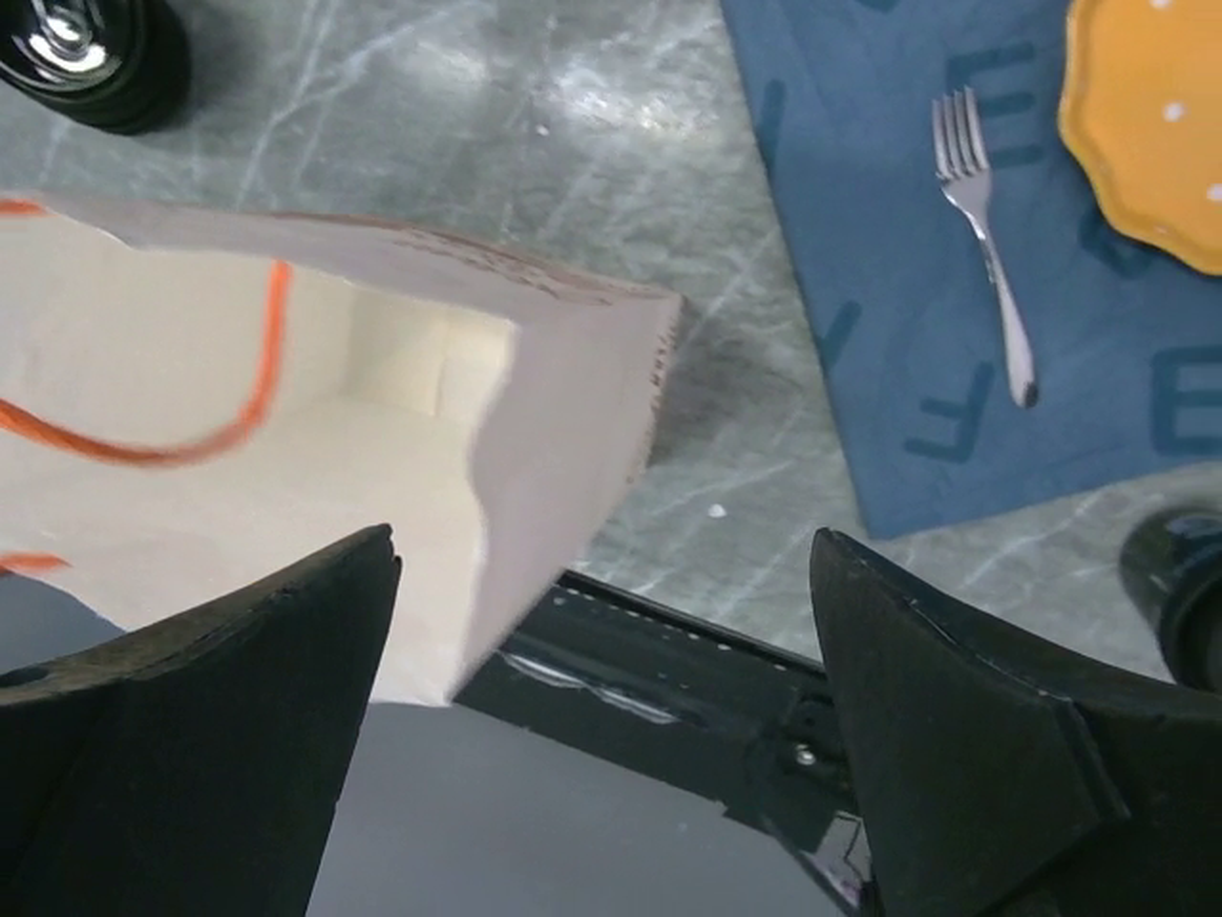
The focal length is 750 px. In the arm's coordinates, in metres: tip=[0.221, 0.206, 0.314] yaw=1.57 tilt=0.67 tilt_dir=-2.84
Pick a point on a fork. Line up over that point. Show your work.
Fork: at (965, 172)
Going straight down, the gripper lands at: (745, 365)
Error right in the picture ≈ 0.109 m
Error up in the picture ≈ 0.102 m
Picture right, in the arm's axes = (cos(yaw), sin(yaw)) = (cos(1.57), sin(1.57)) = (0.001, 1.000)
Picture up, in the arm's axes = (-sin(yaw), cos(yaw)) = (-1.000, 0.001)
Move = error right × picture right + error up × picture up = 0.109 × (0.001, 1.000) + 0.102 × (-1.000, 0.001) = (-0.102, 0.109) m
Goal = tip + move = (0.221, 0.206) + (-0.102, 0.109) = (0.119, 0.315) m
Length of the move = √((-0.102)² + 0.109²) = 0.149 m
Lined up to begin with (within 0.02 m)? 0.149 ≥ 0.02, so no
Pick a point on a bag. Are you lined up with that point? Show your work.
Bag: at (235, 390)
Going straight down, the gripper lands at: (745, 365)
Error right in the picture ≈ -0.248 m
Error up in the picture ≈ -0.004 m
Picture right, in the arm's axes = (cos(yaw), sin(yaw)) = (cos(1.57), sin(1.57)) = (0.001, 1.000)
Picture up, in the arm's axes = (-sin(yaw), cos(yaw)) = (-1.000, 0.001)
Move = error right × picture right + error up × picture up = -0.248 × (0.001, 1.000) + (-0.004) × (-1.000, 0.001) = (0.004, -0.248) m
Goal = tip + move = (0.221, 0.206) + (0.004, -0.248) = (0.225, -0.042) m
Length of the move = √(0.004² + (-0.248)²) = 0.248 m
Lined up (within 0.02 m)? 0.248 ≥ 0.02, so no
